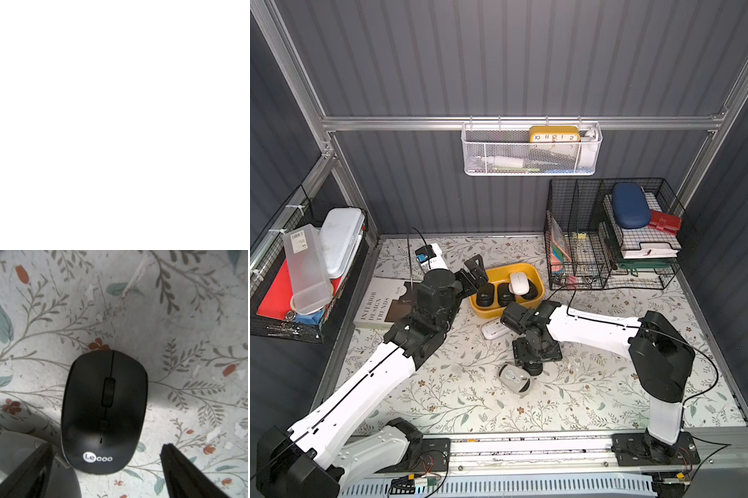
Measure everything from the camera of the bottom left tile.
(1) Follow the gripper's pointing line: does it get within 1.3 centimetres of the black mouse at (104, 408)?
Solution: Nope
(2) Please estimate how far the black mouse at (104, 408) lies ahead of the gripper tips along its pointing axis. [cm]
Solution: About 0.7 centimetres
